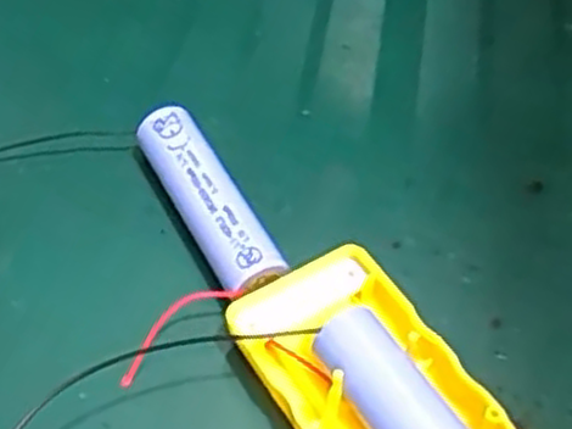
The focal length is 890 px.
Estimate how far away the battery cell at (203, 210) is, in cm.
25.8
